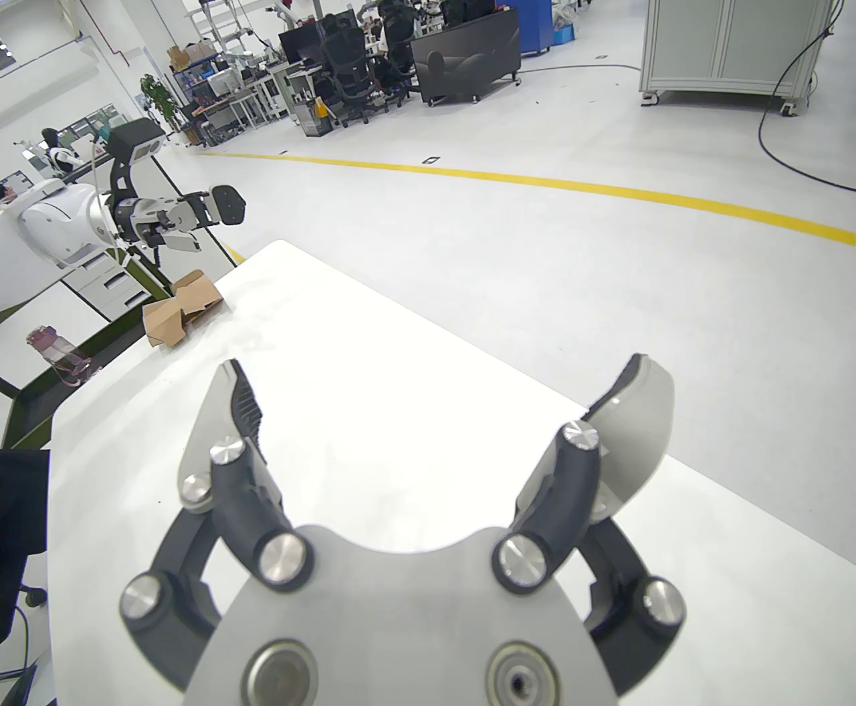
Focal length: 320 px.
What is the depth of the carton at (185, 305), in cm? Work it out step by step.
True size: about 14.9 cm
Edge pixels: (146, 335), (213, 284)
Size in pixels = sqrt((213 - 146)^2 + (335 - 284)^2) = 84 px
Distance from the camera = focal length * true size / size in pixels = 320 * 14.9 / 84 = 56.8 cm
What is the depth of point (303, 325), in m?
0.513
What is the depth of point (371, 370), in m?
0.416
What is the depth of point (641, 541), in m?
0.225
